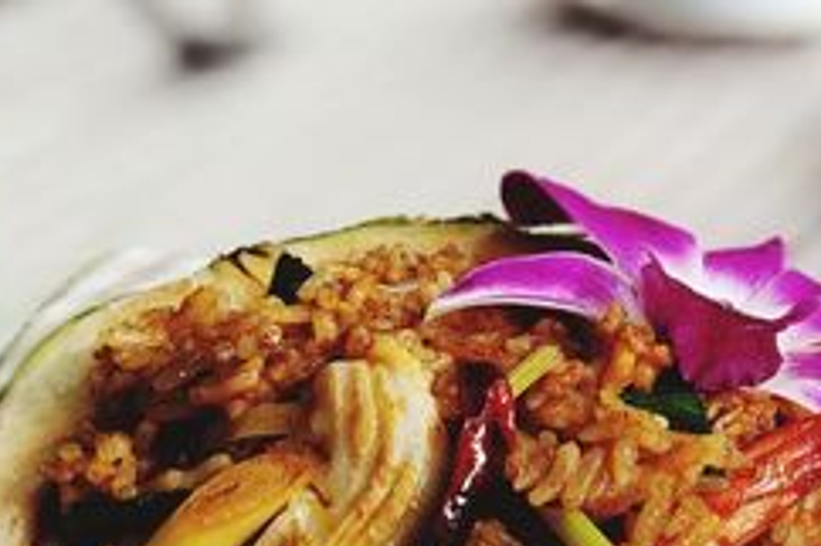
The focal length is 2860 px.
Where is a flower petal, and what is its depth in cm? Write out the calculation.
Location: (541, 286)
Opposite edges: (429, 306), (625, 283)
Apparent span = √((625 - 429)² + (306 - 283)²) = 197 px
Real span ≈ 2.3 cm
Depth = focal length × real span / apparent span = 2860 × 2.3 / 197 = 33.4 cm
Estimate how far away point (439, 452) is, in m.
0.312
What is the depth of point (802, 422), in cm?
32.8
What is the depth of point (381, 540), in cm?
30.7
